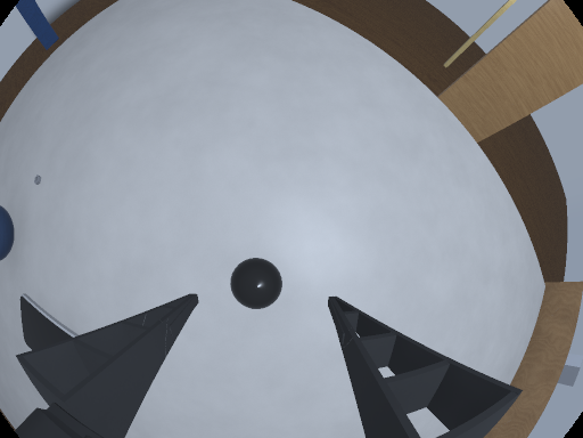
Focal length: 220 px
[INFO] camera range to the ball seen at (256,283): 0.119m
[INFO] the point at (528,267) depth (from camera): 0.223m
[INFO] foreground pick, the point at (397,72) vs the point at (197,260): the point at (197,260)
